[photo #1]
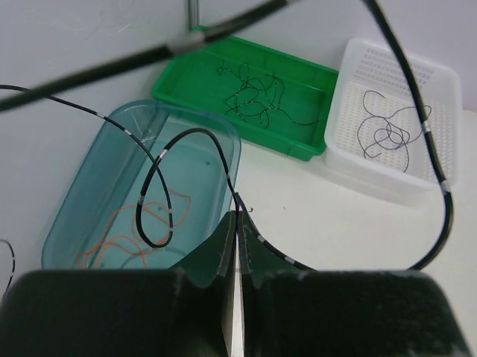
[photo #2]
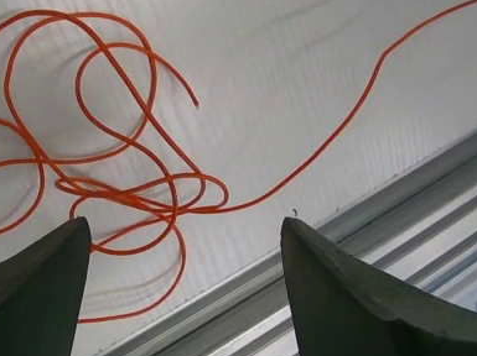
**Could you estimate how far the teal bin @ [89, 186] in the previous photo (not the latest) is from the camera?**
~20.1 inches

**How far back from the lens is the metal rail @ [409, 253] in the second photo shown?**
~12.9 inches

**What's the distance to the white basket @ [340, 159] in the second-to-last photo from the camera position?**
~21.3 inches

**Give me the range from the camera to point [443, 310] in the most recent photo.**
~3.3 inches

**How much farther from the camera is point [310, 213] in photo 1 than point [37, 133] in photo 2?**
15.2 inches

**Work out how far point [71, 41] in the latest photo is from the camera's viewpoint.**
~7.3 inches

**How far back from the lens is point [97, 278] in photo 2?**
~8.8 inches

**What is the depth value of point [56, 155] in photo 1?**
~17.2 inches

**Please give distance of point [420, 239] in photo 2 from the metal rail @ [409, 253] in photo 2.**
~0.4 inches

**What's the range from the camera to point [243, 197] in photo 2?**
~9.8 inches

